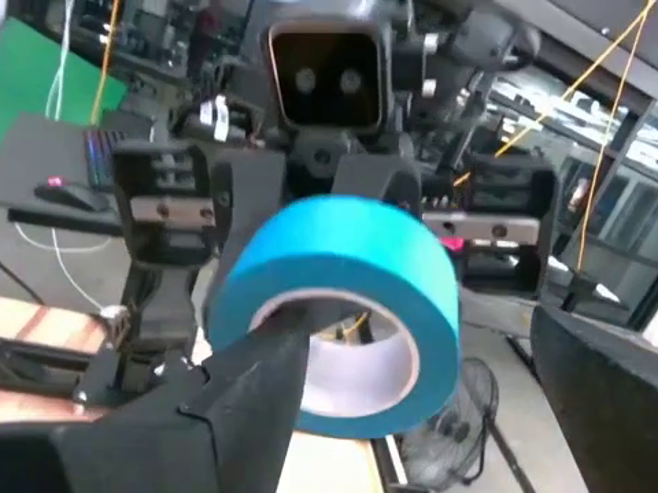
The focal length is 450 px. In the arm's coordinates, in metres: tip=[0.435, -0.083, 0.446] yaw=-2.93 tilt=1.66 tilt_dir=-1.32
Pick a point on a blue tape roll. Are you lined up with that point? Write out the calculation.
Blue tape roll: pixel (342, 247)
Spot straight below the gripper: (405, 371)
Error right in the picture: about -0.026 m
Error up in the picture: about -0.011 m (measured in the arm's xy plane; from this camera angle, the point appears above the landing spot)
Picture right, in the arm's axes = (cos(yaw), sin(yaw)) = (cos(-2.93), sin(-2.93)) = (-0.978, -0.210)
Picture up, in the arm's axes = (-sin(yaw), cos(yaw)) = (0.210, -0.978)
Move = error right * picture right + error up * picture up = -0.026 * (-0.978, -0.210) + (-0.011) * (0.210, -0.978) = (0.023, 0.016) m
New position = tip + move = (0.435, -0.083) + (0.023, 0.016) = (0.458, -0.067) m
Distance to move = sqrt(0.023^2 + 0.016^2) = 0.028 m
Lined up (within 0.02 m)? 0.028 >= 0.02, so no
